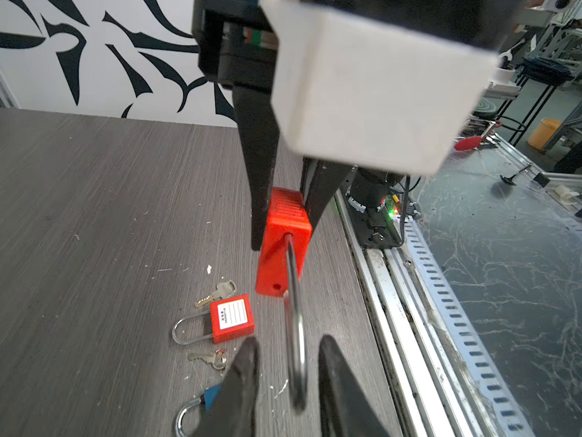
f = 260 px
Q1. Can you tell how far the lock located at (278, 259) is from the camera in centimetres? Round it. Answer in JSON.
A1. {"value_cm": 12}

Q2. How far from the camera would you say the keys located at (218, 292) is in centimetres? Round it. Answer in JSON.
A2. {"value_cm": 33}

Q3. How far away does the spot at (204, 19) sit from the point where this was shot in centimetres? Round it. Answer in JSON.
A3. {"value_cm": 9}

Q4. From where this photo was taken, how far away is the spot at (85, 389) in centimetres? Round it. Answer in JSON.
A4. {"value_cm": 25}

Q5. From the camera's viewpoint, is the spot at (136, 106) closer in than the spot at (391, 347)? Answer in JSON.
A5. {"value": false}

Q6. From the camera, how far is the spot at (7, 312) in centimetres? Round it. Answer in JSON.
A6. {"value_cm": 29}

Q7. Tell me how far into the scene the spot at (115, 75) sits, measured from the camera. (in centimetres) Round it. Answer in JSON.
A7. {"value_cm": 58}

